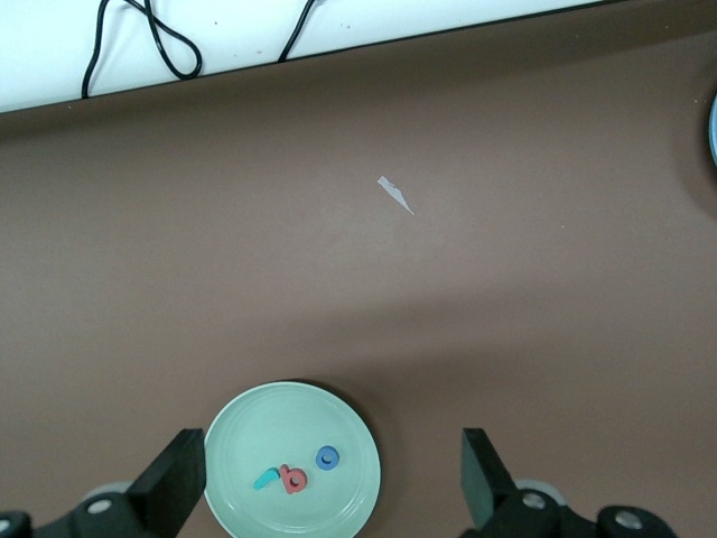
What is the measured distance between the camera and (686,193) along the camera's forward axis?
1.476ft

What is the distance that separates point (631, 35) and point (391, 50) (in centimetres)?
24.9

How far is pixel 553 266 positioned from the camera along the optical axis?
18.23 inches

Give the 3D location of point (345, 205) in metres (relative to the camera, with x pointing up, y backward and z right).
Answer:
(0.075, -0.478, -0.018)

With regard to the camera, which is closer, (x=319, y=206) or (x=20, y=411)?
(x=319, y=206)

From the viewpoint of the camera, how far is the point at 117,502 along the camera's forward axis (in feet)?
0.344

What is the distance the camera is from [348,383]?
48.5cm

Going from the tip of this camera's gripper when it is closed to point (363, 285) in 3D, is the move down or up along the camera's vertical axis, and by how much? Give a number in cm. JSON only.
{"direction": "up", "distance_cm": 5.0}

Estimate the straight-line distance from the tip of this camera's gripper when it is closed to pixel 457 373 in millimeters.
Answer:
335

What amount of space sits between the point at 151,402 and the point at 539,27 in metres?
0.600

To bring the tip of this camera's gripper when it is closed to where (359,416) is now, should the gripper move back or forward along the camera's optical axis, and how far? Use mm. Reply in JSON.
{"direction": "forward", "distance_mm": 295}

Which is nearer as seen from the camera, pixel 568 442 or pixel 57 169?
pixel 568 442

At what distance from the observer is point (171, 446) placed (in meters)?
0.135

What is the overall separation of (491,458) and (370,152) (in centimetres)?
39.6

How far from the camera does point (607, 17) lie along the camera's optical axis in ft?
1.476

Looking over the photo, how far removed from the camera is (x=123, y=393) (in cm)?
50.6

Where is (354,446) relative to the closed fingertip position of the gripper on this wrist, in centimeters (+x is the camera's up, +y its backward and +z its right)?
(-13.0, -31.7, 0.2)

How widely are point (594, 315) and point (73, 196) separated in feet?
1.976

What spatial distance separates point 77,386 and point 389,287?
387mm

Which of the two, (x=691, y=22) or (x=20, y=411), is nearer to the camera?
(x=691, y=22)

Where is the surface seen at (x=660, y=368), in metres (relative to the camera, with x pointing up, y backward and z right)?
(-0.100, -0.458, 0.317)

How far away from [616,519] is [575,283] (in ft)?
1.335

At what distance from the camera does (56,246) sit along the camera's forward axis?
50.6cm

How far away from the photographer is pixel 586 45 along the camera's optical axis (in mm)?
452

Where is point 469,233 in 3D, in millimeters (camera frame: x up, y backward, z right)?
(43, -469, 117)
